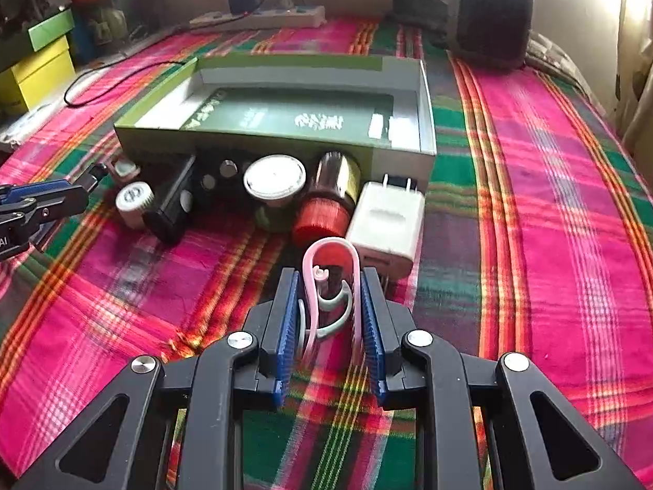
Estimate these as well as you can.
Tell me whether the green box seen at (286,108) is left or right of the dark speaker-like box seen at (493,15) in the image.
Left.
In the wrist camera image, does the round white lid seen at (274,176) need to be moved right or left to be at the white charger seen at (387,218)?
Right.
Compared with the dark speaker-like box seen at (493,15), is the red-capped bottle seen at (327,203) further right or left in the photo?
Left.
